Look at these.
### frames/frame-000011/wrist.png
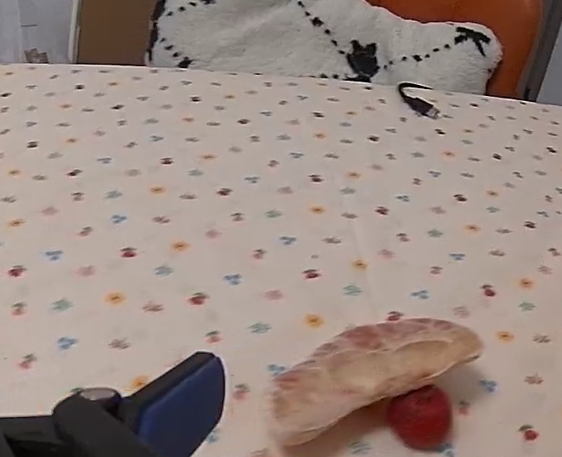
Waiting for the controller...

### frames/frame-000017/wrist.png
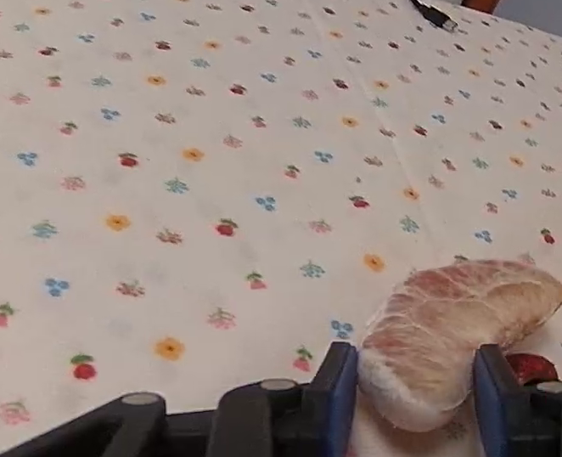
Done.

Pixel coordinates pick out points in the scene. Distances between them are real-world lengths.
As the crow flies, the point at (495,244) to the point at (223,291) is five inches.
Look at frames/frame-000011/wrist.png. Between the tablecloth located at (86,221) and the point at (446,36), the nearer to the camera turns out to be the tablecloth located at (86,221).
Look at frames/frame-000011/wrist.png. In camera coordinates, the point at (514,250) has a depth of thirteen inches.
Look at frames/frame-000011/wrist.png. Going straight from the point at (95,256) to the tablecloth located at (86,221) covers one inch.
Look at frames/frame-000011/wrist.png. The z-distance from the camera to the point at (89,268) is eleven inches.
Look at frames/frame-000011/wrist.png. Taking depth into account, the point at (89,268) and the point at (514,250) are nine inches apart.
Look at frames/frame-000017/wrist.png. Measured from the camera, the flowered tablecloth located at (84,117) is nine inches away.
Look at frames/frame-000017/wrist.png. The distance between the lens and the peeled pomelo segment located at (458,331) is six inches.
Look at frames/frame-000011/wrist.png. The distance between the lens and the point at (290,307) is eleven inches.
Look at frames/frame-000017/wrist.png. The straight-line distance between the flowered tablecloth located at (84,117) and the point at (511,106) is nine inches.
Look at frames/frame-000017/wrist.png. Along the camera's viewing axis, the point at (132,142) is nine inches out.
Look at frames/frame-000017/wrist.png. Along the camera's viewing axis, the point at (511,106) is thirteen inches out.
